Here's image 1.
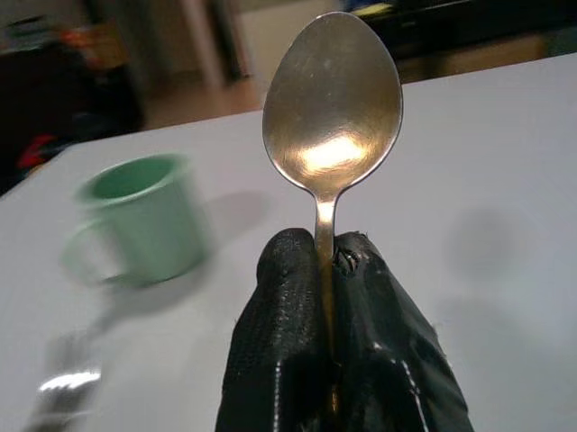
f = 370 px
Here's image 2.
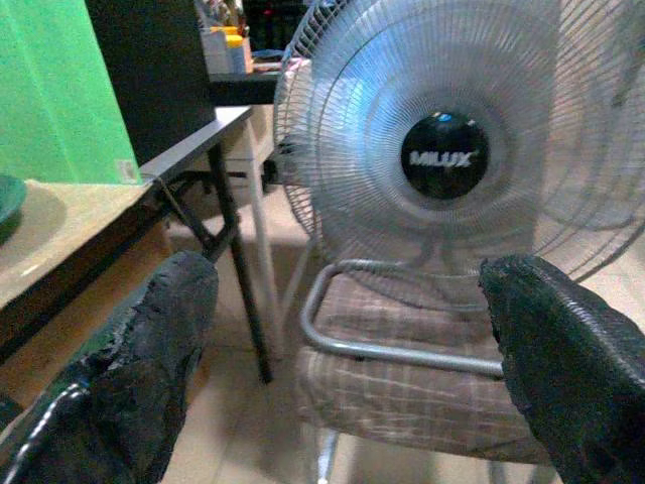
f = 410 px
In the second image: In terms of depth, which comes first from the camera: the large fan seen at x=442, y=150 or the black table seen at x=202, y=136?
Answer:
The large fan, by the look of it.
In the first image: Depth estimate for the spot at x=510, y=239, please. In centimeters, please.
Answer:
Looks like 25.8 cm.
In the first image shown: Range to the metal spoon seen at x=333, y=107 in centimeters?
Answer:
Approximately 11.8 cm.
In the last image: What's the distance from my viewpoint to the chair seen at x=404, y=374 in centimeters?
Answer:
Roughly 53.3 cm.
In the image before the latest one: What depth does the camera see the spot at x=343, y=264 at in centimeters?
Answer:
Close to 8.3 cm.
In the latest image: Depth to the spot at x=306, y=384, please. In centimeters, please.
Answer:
I'd estimate 55.9 cm.
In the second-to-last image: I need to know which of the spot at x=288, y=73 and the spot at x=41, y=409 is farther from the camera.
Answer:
I'd go with the spot at x=41, y=409.
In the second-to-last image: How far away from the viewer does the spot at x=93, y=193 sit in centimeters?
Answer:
Estimated at 27.9 cm.
